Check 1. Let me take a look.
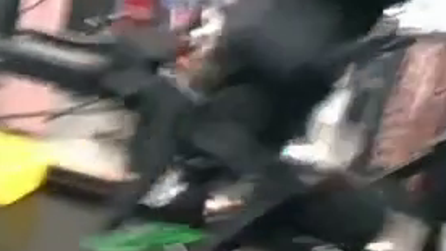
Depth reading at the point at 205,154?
about 29.1 centimeters

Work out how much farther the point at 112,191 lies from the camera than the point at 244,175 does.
about 49.6 centimeters

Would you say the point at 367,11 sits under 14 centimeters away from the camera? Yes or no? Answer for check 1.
no

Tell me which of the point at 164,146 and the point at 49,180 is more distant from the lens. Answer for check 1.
the point at 49,180

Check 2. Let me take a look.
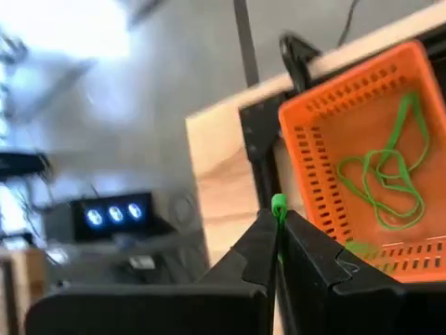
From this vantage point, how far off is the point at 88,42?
about 245.3 centimeters

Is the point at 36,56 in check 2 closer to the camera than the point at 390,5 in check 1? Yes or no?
no

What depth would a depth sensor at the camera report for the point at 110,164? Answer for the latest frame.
about 227.9 centimeters

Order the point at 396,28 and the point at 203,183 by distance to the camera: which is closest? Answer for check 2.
the point at 396,28

